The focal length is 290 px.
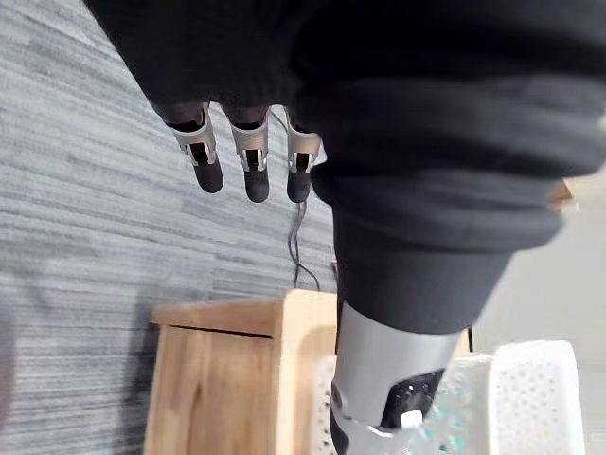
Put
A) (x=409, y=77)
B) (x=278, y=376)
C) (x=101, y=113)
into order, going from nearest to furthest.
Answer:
1. (x=409, y=77)
2. (x=278, y=376)
3. (x=101, y=113)

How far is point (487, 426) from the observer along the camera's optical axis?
0.482 feet

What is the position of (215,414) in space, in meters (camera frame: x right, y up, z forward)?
(-0.106, -0.200, 0.322)

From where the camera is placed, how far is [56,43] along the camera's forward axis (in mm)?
486

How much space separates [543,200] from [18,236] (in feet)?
1.95

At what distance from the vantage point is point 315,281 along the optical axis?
0.78 metres

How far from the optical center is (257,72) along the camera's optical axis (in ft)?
0.21

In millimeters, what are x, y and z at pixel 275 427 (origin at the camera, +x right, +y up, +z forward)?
(-30, -161, 241)

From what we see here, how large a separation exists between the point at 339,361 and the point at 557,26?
0.08 m

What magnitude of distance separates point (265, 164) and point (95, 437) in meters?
0.52

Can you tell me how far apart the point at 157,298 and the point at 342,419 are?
1.724 feet

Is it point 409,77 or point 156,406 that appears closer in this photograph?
point 409,77

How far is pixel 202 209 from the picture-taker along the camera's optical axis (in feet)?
1.97

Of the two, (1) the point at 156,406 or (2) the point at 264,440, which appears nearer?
(2) the point at 264,440

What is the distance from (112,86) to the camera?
533 millimetres

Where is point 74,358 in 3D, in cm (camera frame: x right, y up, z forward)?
(-35.4, -18.4, 43.1)

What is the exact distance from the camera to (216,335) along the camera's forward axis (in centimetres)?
35.0

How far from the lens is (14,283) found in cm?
40.6

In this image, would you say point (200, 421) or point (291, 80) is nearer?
point (291, 80)

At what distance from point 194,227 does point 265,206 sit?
18.7 cm

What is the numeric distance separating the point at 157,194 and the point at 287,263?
329 millimetres

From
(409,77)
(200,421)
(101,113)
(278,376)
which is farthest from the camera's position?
(101,113)

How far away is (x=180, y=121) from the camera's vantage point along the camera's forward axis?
0.360 feet
